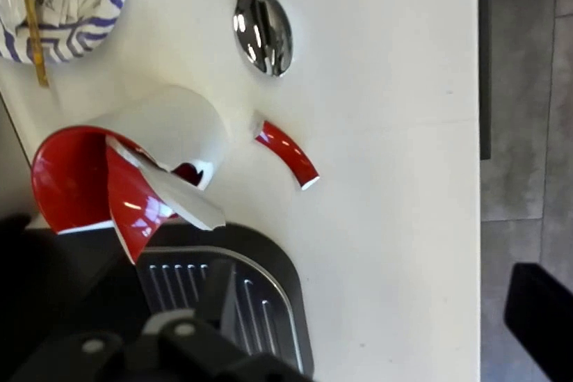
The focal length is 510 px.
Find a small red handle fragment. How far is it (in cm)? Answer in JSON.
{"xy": [288, 154], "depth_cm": 35.7}
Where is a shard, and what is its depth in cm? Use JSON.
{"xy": [136, 206], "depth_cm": 30.7}
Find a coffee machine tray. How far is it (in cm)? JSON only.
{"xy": [270, 308], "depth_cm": 38.6}
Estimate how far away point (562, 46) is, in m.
1.04
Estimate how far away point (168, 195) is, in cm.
27.3
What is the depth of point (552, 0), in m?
1.01
